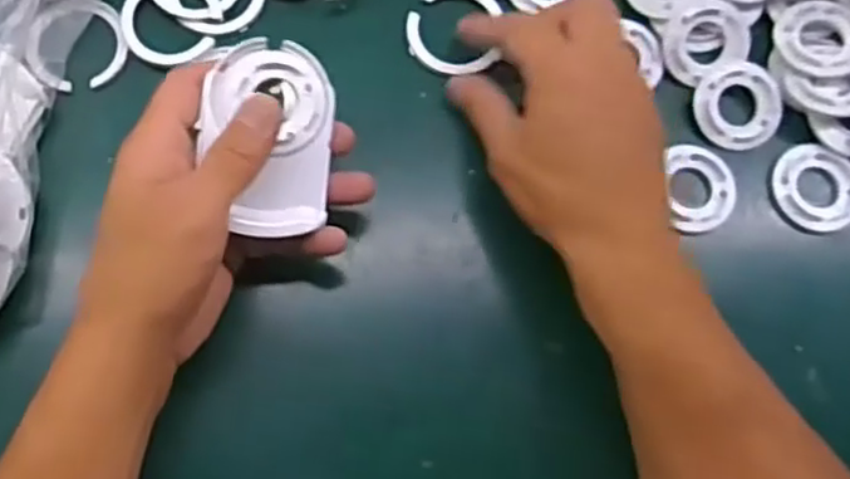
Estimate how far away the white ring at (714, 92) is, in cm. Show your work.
Edge pixels: (692, 105), (782, 105)
Physical size ≈ 4.6 cm
Apparent size = 782 − 692 = 90 px
Focal length ≈ 850 px
Distance from the camera = focal length × physical size / apparent size = 850 × 4.6 / 90 = 43.4 cm
